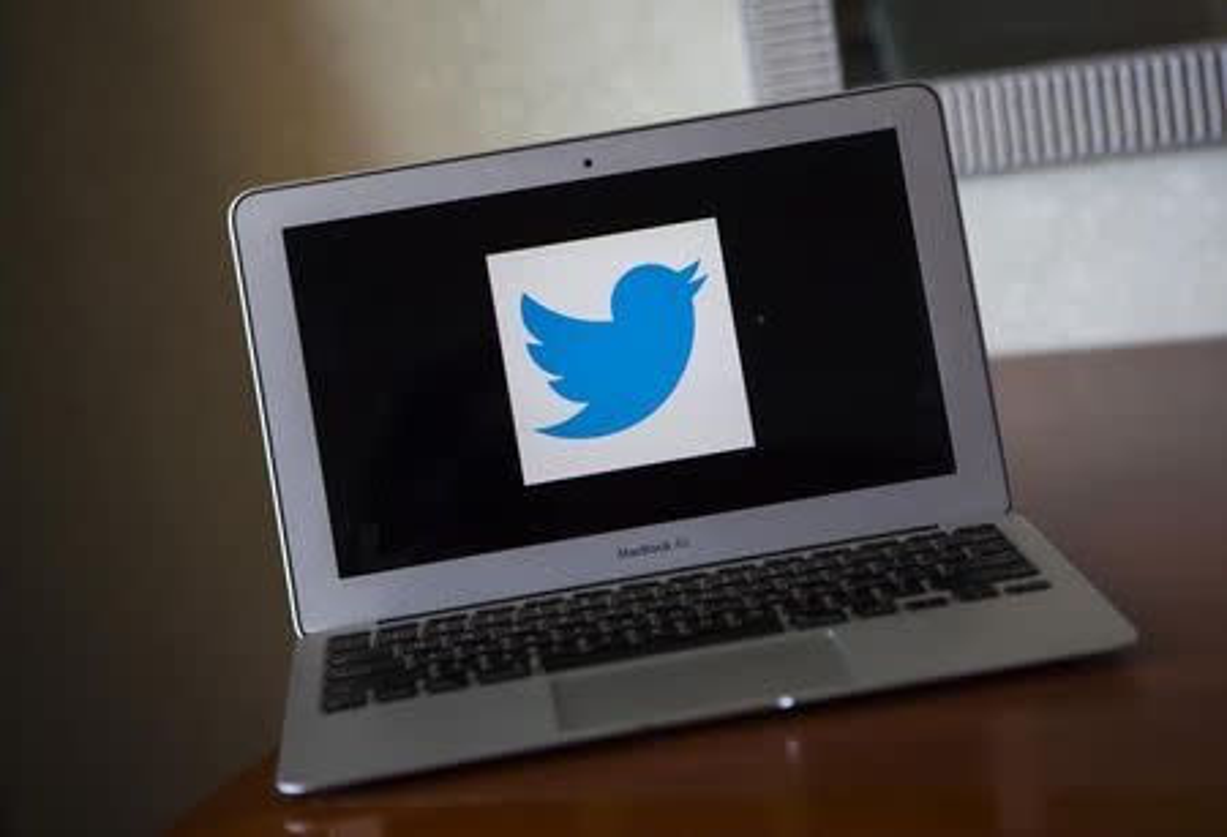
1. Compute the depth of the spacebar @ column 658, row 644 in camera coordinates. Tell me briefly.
Maybe 97.9 centimeters.
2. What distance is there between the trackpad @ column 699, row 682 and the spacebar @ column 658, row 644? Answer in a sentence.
It comes to 3.6 centimeters.
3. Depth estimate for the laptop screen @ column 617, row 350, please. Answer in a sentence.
Its depth is about 107.0 centimeters.
